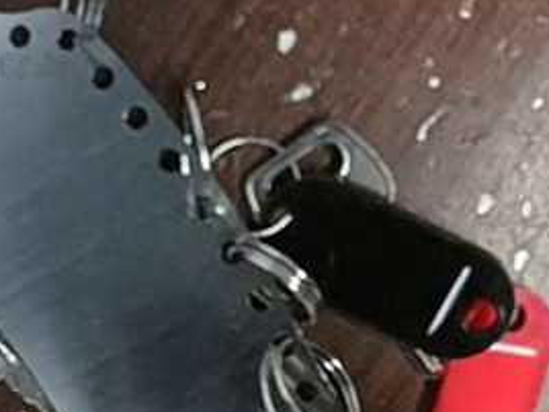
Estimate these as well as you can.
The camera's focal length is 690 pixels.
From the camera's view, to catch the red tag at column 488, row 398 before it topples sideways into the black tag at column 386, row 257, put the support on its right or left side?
left
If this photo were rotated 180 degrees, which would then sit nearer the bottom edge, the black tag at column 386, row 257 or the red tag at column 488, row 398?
the black tag
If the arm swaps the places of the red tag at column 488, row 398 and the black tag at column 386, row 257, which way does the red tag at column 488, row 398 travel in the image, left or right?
left
